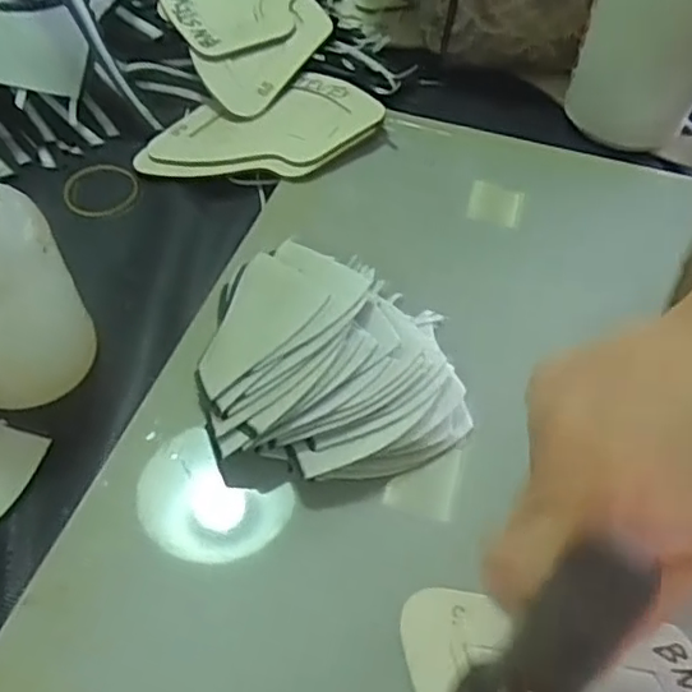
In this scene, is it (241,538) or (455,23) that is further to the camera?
(455,23)

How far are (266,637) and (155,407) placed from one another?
115 millimetres

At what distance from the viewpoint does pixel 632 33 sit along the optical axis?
0.443 meters

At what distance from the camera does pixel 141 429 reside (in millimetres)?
328

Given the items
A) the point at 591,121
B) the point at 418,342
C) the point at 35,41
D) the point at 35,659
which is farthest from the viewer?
the point at 591,121

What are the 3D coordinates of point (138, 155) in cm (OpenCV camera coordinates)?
(-13.1, -12.0, 46.3)

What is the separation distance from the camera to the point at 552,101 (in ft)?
1.766

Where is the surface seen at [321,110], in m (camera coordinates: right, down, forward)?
(-0.016, -0.151, 0.470)

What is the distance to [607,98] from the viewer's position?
1.577 feet

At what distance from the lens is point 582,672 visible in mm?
177

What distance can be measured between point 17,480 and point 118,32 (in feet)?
1.068

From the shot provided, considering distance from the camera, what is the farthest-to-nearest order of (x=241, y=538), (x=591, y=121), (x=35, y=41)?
(x=591, y=121)
(x=35, y=41)
(x=241, y=538)

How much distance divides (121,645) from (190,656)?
0.026 m

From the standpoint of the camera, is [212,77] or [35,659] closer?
[35,659]

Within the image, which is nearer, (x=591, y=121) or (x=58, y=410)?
(x=58, y=410)

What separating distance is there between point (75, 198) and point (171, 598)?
0.260 metres

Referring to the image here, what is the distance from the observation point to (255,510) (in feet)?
0.998

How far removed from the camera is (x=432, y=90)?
1.730ft

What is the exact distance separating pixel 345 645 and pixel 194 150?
308 mm

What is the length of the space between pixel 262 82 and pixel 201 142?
2.45 inches

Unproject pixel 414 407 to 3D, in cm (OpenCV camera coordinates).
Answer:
(2.9, 2.6, 31.2)

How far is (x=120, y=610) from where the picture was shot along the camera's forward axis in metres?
0.278

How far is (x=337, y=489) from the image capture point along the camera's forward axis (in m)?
0.306
